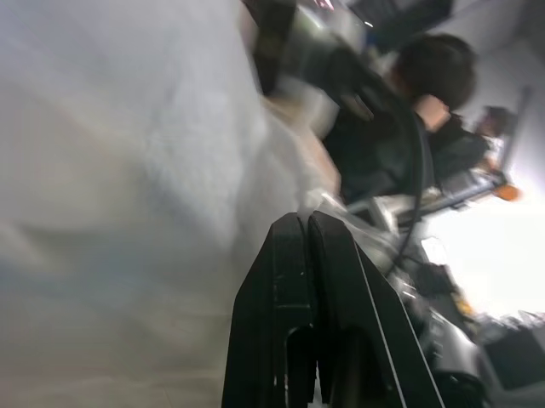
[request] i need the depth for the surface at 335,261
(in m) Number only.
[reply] 0.069
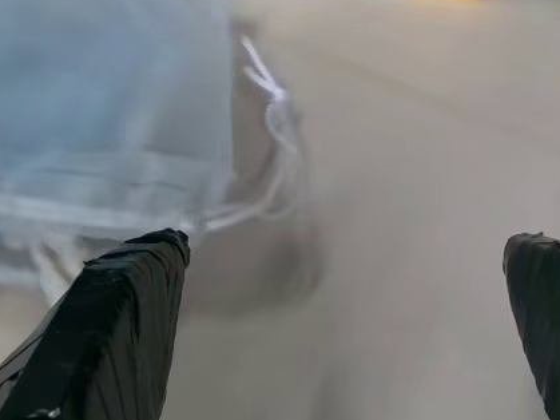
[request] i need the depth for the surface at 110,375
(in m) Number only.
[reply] 0.063
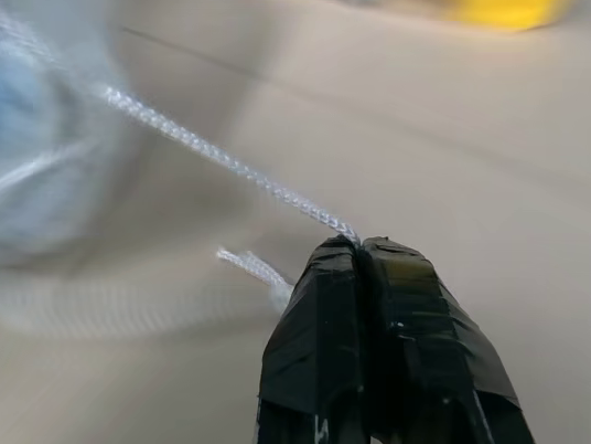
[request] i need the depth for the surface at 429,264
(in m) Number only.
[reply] 0.076
